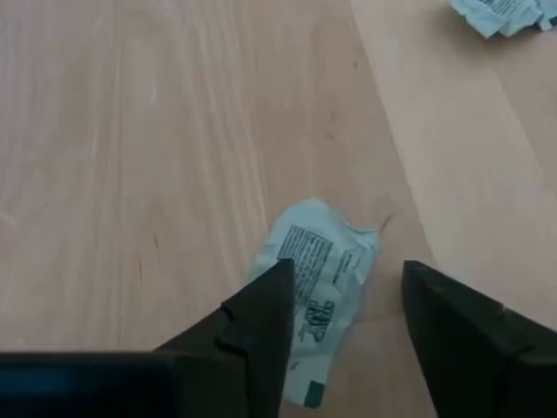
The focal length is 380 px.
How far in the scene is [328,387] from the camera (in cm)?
9.9

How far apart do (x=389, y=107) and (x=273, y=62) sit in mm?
45

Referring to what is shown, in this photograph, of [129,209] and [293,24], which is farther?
[293,24]

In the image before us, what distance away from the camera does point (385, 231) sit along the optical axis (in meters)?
0.114

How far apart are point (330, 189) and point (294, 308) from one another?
39 millimetres

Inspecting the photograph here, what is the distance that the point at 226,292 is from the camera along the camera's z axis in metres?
0.109

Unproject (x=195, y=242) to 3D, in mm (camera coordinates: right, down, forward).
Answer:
(-24, 10, 114)

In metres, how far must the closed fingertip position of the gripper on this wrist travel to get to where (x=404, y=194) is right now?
0.033

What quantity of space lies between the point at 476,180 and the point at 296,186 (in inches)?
2.35

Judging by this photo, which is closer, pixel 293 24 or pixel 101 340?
pixel 101 340

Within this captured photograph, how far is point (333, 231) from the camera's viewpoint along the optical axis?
113 mm

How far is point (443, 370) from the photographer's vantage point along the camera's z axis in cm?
7.7

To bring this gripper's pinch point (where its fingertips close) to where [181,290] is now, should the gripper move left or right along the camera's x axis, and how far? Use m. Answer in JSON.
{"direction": "left", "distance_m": 0.047}

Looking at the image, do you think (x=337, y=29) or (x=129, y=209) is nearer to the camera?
(x=129, y=209)

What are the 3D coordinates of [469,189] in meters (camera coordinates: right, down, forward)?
(0.062, -0.006, 0.118)

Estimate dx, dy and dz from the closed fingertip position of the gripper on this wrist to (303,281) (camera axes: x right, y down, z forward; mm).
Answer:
(-12, 2, 1)

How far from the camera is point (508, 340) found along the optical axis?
2.31 inches

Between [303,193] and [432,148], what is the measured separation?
4.7 centimetres

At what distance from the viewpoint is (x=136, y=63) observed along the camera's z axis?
13.8cm

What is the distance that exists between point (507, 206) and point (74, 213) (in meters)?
0.135

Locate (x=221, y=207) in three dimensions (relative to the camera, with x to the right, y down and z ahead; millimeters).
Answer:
(-17, -1, 118)

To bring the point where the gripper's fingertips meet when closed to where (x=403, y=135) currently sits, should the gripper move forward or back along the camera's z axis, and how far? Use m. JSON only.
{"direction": "forward", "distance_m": 0.018}

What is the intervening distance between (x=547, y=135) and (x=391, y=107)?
2.20 inches

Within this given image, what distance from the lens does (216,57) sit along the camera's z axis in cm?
13.8

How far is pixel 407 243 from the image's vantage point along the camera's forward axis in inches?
4.42
